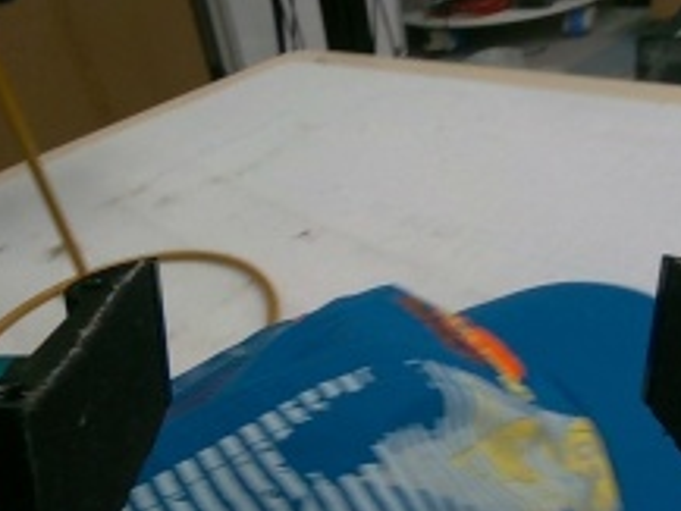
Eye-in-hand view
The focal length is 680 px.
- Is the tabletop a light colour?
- Yes, it's whitish.
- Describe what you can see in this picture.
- Two black gripper fingers frame a blue item with white stripes and yellow and orange patches, on a whitish table with a thin tan loop to the left and a cluttered room behind.
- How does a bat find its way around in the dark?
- Many bats make high-pitched calls and listen for the echoes.
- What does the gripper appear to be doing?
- It seems to be getting ready to pick up or handle the item between its fingers.
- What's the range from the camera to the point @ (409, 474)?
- 120 mm.
